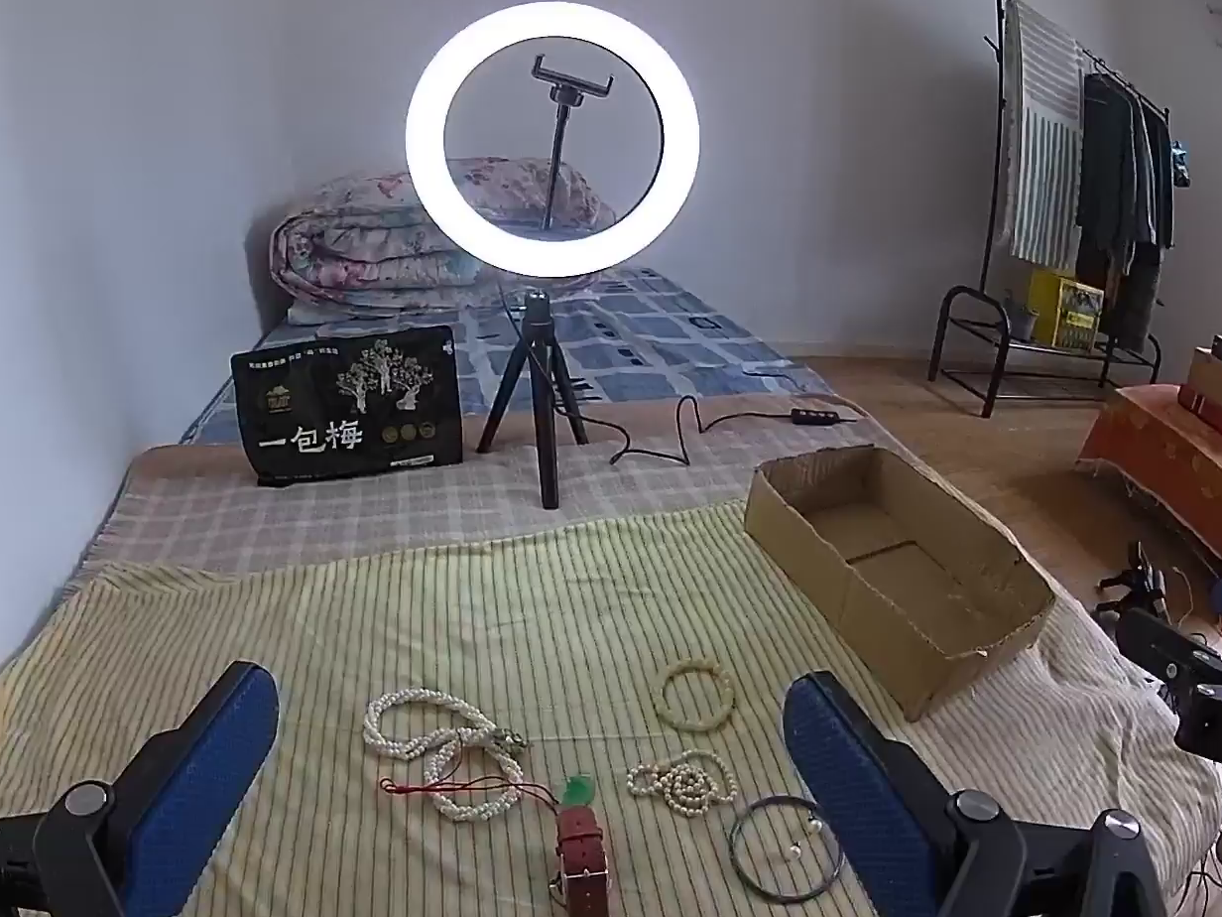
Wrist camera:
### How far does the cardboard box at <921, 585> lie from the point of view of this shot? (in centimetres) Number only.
45

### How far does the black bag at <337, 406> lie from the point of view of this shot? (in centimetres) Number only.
61

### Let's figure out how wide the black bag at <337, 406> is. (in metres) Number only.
0.14

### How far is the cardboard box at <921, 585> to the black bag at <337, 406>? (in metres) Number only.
0.59

